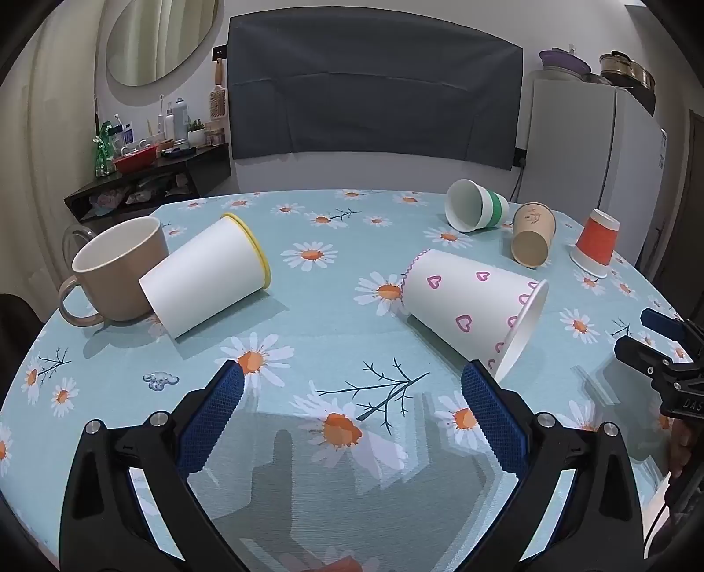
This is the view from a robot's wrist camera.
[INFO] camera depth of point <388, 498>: 4.0 inches
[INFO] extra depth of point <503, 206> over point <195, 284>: 7.3 inches
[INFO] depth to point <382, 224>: 14.4 inches
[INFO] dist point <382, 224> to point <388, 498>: 12.9 inches
